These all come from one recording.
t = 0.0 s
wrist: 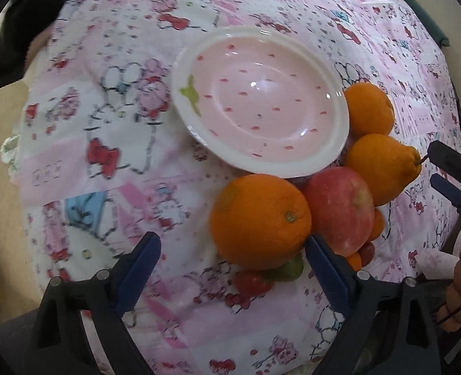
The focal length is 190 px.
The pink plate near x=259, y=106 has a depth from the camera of 194 millimeters.
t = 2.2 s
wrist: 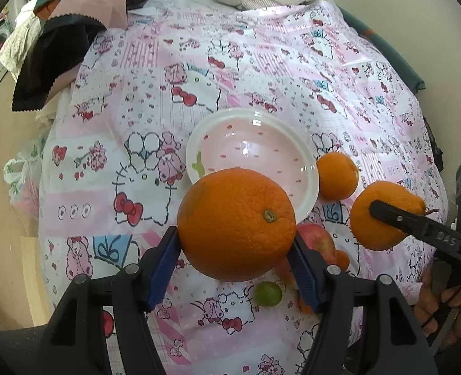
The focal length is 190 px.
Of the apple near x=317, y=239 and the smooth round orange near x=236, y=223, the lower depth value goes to the smooth round orange.
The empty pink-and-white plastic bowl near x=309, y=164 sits 291 millimeters from the camera.
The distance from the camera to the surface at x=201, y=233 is 88 millimeters.
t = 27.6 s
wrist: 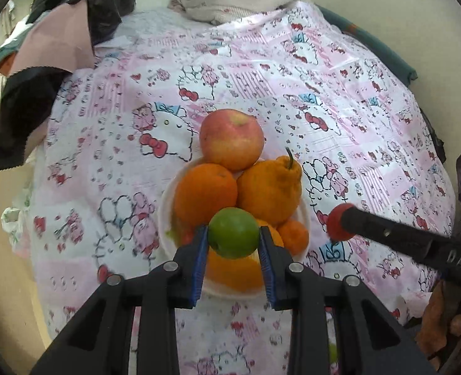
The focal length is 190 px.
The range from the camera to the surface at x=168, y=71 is 374 millimeters.
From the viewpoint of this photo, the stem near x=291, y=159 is 201 millimeters away.
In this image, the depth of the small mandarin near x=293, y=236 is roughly 212 millimeters.
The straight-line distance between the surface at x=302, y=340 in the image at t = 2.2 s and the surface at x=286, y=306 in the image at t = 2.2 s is 63 millimeters.
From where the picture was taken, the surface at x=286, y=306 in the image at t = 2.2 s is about 209 millimeters away.
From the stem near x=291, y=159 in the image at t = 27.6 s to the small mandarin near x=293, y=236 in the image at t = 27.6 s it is 89 millimeters.
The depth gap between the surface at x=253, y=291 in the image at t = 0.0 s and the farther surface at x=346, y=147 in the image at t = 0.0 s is 64 millimeters.
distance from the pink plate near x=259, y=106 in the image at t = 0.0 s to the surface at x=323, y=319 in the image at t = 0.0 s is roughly 255 millimeters
